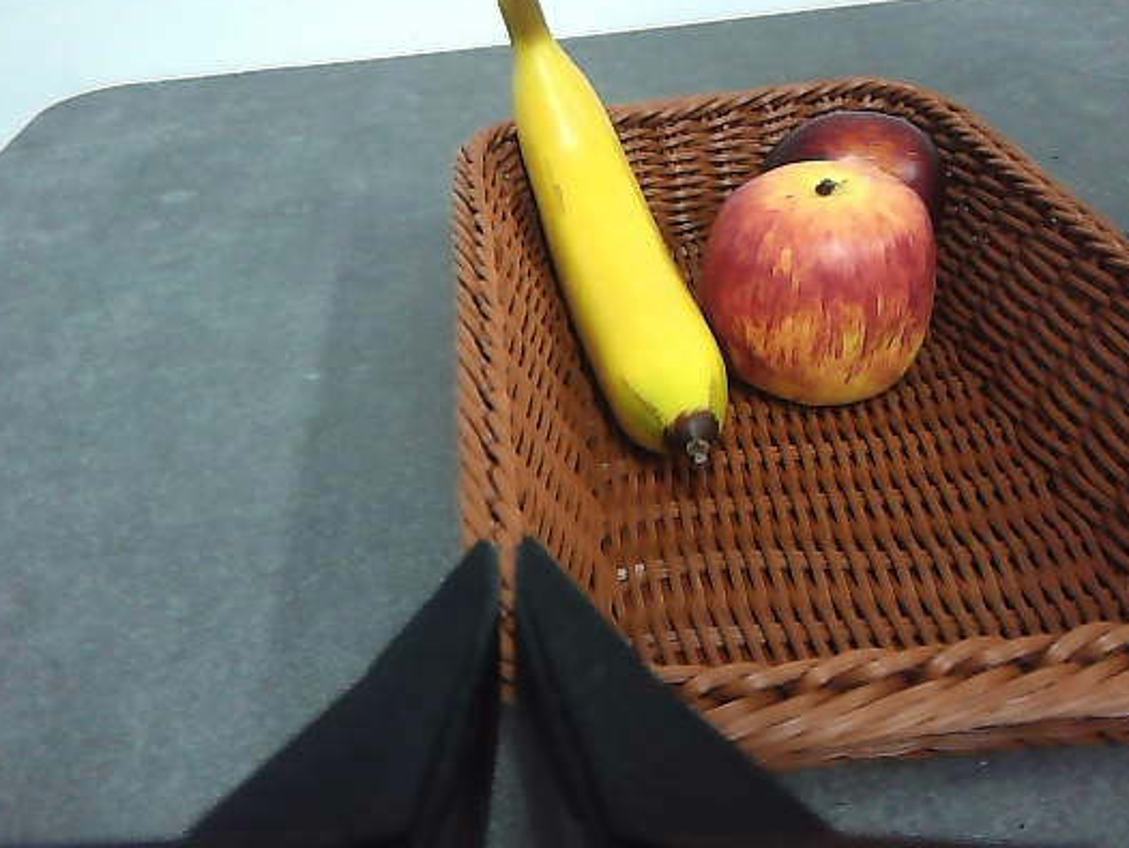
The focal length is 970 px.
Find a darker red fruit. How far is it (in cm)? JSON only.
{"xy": [863, 144], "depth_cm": 33.1}
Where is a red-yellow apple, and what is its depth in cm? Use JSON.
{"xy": [818, 280], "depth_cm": 28.0}
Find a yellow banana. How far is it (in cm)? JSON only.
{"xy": [619, 247], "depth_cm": 32.1}
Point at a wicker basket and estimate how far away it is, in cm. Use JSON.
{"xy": [1007, 653], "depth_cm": 17.5}
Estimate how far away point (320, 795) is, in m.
0.071
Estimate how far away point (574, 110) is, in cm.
36.3
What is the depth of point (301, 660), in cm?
26.1
